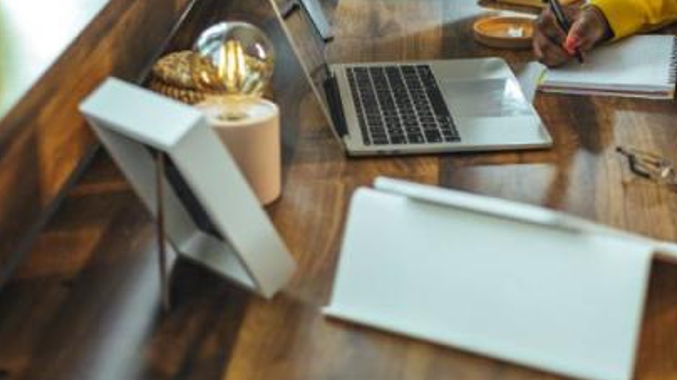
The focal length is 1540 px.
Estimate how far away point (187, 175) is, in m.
1.140
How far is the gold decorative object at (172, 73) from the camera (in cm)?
145.2
